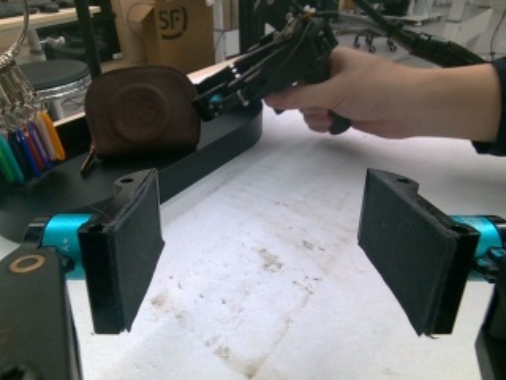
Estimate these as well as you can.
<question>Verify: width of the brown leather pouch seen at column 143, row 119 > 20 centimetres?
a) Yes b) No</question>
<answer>b</answer>
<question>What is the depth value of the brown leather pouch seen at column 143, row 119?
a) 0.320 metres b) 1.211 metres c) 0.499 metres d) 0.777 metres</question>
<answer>a</answer>
